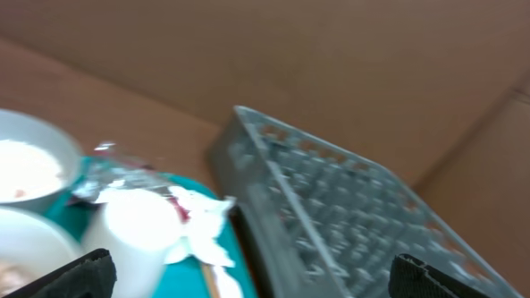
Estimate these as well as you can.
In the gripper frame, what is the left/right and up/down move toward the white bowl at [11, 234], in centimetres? The gripper should go 16.8 centimetres left and 6.1 centimetres down.
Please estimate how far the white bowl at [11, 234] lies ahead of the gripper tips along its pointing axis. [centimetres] It's 8.7 centimetres.
